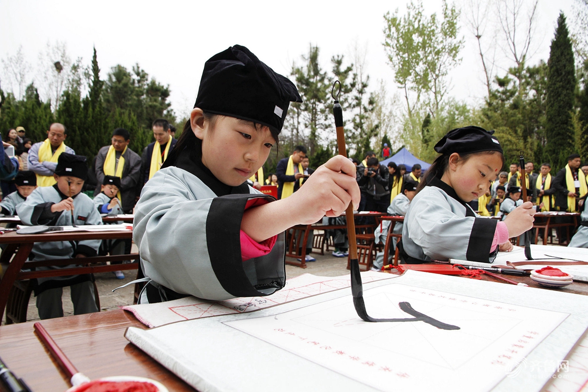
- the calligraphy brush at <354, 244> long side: 34.4cm.
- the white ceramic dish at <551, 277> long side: 8.6cm.
